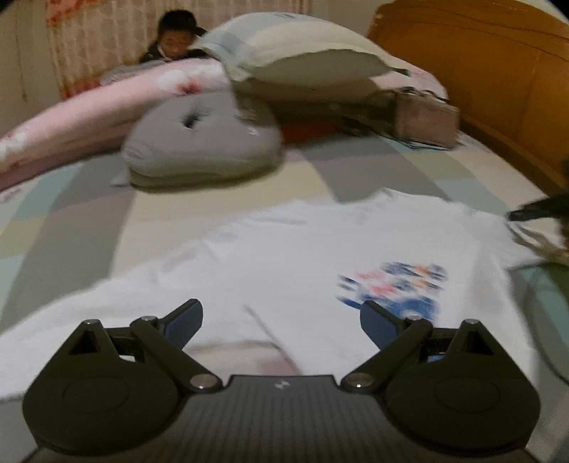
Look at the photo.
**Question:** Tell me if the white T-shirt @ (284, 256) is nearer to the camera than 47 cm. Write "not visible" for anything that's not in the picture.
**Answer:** yes

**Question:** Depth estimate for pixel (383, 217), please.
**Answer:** 38.0 cm.

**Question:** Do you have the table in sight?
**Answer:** no

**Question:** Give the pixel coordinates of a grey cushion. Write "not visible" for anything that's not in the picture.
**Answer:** (202, 142)

